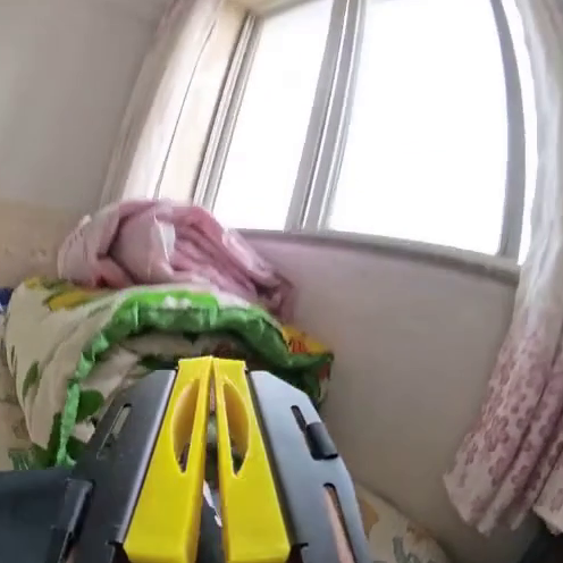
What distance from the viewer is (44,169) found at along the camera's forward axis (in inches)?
99.58

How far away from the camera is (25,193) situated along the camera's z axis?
2401mm

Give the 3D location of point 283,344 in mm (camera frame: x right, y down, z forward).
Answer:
(6, 184, 945)

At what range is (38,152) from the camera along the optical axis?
96.62 inches

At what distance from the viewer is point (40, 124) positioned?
7.967ft

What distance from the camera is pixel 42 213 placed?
254.8 cm

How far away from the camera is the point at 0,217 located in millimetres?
2215

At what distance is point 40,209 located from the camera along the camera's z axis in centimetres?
252.8

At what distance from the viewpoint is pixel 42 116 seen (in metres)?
2.429

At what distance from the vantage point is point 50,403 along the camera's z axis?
0.542 m
